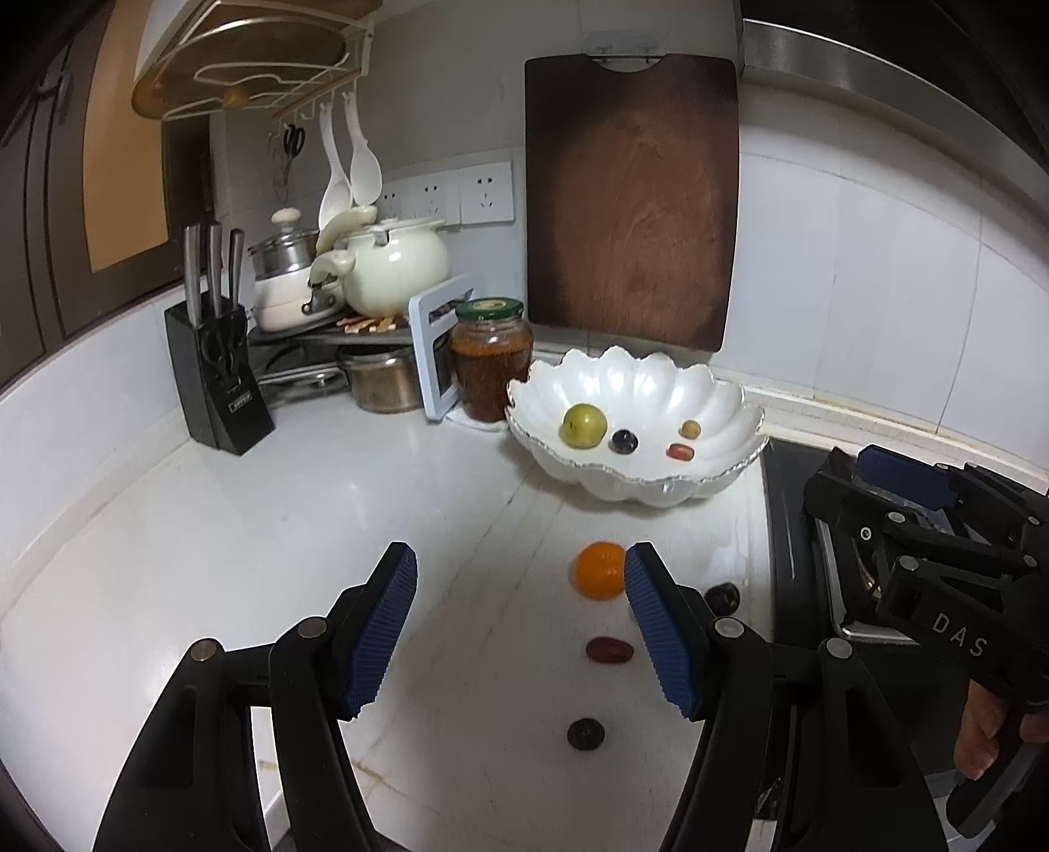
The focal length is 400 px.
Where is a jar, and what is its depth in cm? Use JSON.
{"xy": [490, 338], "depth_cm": 45.7}
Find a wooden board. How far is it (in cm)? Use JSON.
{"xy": [631, 158], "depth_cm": 37.8}
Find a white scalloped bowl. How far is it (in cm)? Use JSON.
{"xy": [646, 398], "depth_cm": 51.9}
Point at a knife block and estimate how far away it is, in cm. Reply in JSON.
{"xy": [227, 415], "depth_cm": 45.5}
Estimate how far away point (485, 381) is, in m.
0.477
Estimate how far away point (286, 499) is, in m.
0.402
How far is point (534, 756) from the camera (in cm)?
19.1
